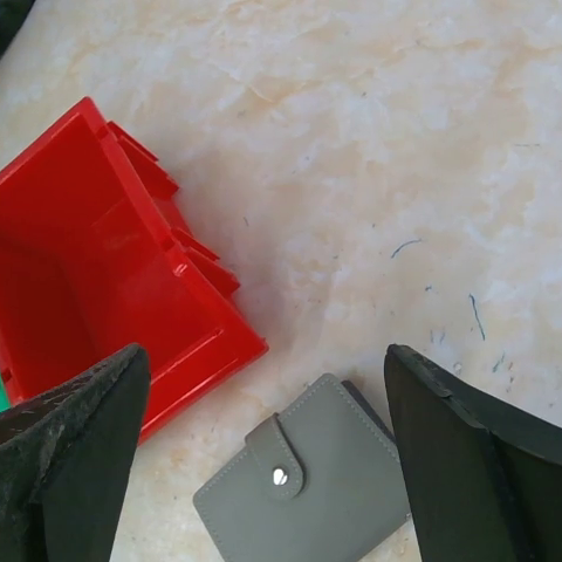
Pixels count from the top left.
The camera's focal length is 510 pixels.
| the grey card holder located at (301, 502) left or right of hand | right |
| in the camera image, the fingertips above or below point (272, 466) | above |
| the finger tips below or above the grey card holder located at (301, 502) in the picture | above |
